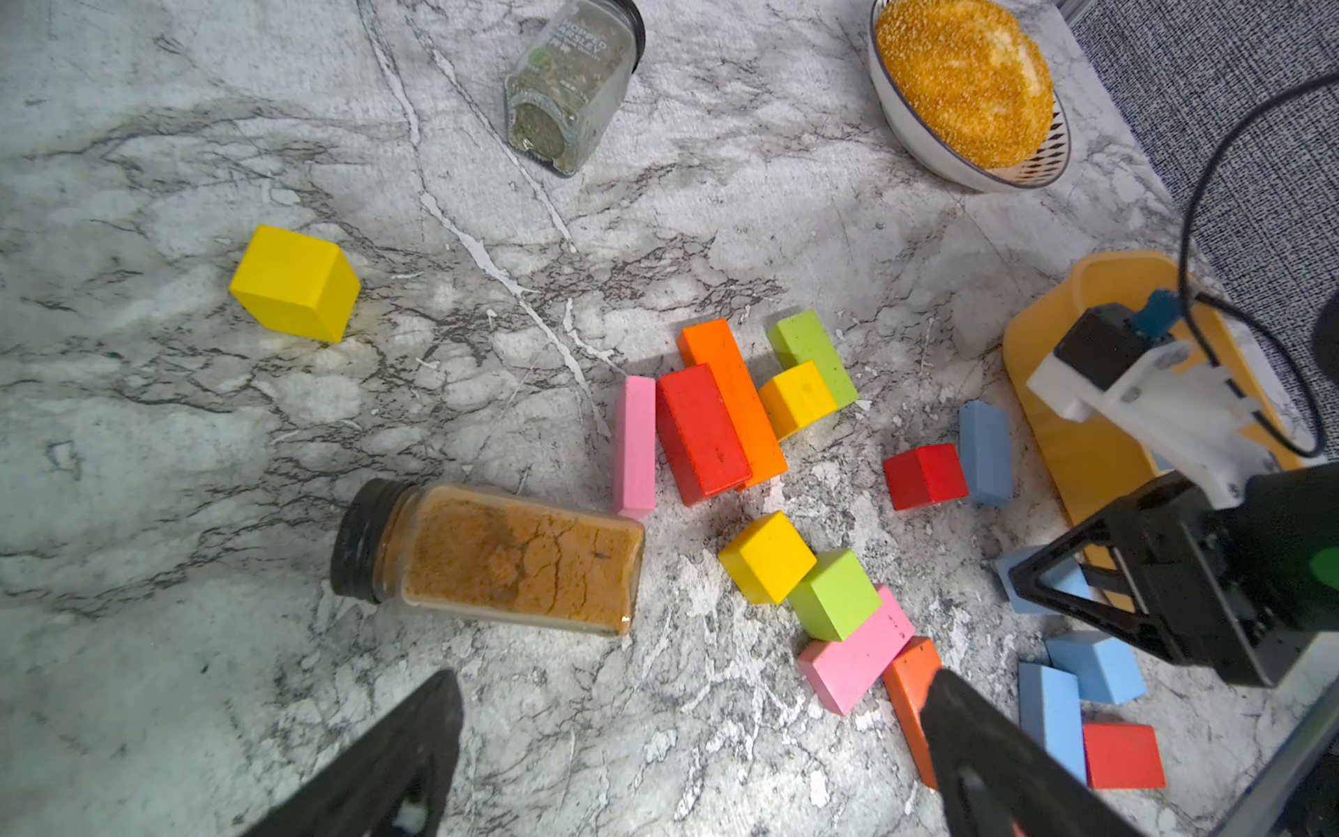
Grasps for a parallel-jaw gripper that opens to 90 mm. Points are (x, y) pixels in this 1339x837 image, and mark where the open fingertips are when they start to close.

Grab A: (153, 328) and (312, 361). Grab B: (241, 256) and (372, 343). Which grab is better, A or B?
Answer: B

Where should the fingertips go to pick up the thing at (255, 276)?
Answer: [[206, 308], [389, 335]]

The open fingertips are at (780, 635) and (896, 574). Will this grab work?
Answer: Yes

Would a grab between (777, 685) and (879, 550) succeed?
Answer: Yes

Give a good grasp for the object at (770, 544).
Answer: [[784, 680], [874, 555]]

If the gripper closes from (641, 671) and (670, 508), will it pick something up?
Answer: No

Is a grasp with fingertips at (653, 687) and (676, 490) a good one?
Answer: No

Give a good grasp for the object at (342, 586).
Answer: [[481, 651], [522, 478]]

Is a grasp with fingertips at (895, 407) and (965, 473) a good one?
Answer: No

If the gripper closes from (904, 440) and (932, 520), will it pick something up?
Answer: Yes

